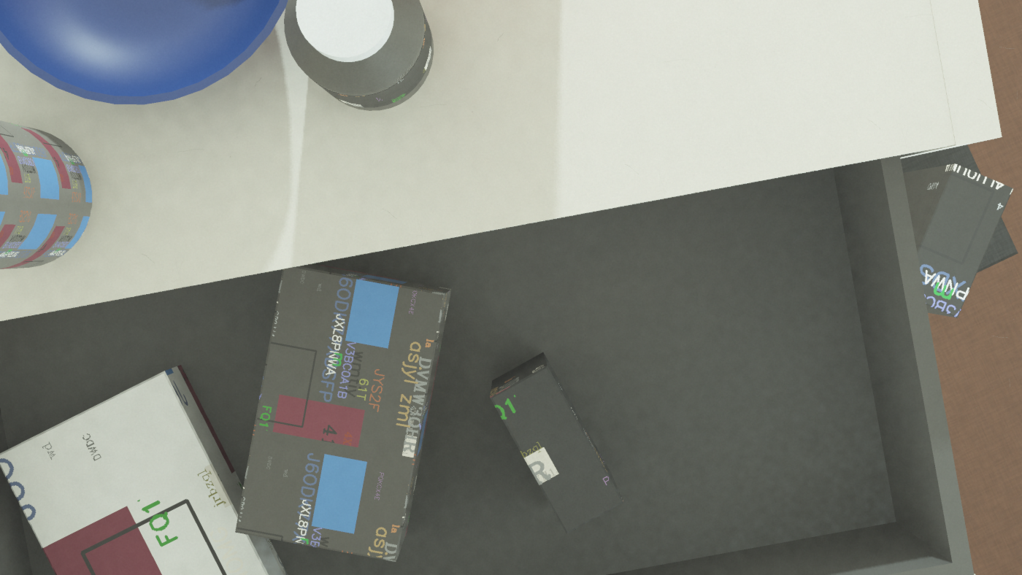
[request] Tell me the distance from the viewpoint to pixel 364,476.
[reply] 675 mm
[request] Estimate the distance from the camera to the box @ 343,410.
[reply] 674 mm
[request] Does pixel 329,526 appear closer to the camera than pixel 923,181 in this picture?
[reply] Yes
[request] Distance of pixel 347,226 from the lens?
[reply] 602 mm
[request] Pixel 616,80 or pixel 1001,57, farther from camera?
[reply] Pixel 1001,57
